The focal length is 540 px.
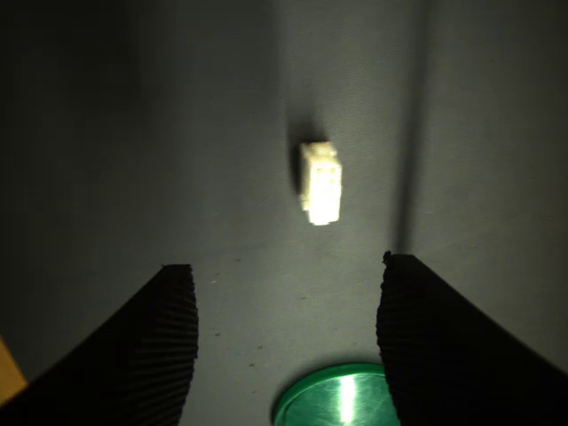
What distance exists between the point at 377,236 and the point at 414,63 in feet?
0.229

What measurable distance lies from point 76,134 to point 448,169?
0.450 ft

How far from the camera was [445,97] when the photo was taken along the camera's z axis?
0.637ft

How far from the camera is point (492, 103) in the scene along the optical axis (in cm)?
19.7

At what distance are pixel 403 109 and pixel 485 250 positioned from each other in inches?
2.92

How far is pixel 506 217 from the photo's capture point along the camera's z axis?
220 mm

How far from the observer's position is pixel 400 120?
197 millimetres

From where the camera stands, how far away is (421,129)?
0.200 metres

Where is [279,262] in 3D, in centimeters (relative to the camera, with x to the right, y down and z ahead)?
(-0.2, 2.0, 22.2)

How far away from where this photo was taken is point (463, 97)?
0.638 ft

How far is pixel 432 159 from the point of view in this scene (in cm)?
20.6

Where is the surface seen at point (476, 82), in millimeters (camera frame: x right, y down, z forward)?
(68, -46, 192)

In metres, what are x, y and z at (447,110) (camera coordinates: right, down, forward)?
(0.059, -0.037, 0.197)

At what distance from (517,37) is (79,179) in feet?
0.530

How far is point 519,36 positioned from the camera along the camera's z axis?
0.608 feet

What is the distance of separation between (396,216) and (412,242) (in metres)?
0.015

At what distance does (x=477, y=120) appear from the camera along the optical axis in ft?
0.654

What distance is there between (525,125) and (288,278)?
0.357ft
